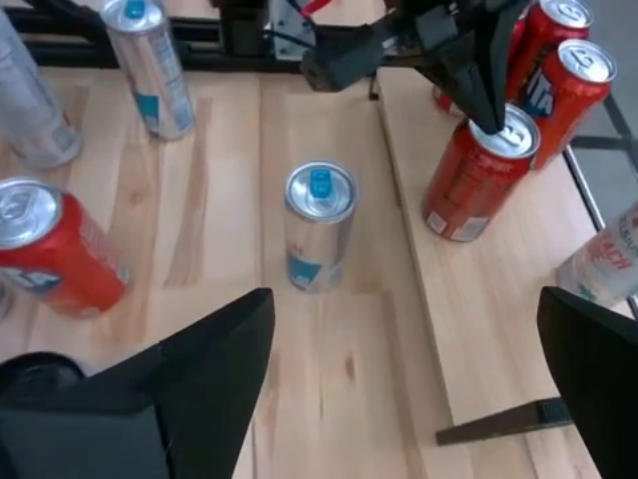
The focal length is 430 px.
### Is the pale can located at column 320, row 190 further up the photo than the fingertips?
Yes

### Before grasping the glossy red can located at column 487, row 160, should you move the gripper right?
Yes

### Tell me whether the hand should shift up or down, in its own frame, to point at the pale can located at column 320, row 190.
Down

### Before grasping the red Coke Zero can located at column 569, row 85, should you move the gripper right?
Yes

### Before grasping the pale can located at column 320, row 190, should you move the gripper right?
No

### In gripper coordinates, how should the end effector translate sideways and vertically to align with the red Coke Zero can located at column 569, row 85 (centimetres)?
Right 16 cm, then up 5 cm

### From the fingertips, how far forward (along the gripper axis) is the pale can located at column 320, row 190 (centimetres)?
~20 cm

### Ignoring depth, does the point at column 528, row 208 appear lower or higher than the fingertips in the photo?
Higher

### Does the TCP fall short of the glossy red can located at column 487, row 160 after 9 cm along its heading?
Yes

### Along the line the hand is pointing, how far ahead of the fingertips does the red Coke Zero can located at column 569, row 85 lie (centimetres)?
~29 cm

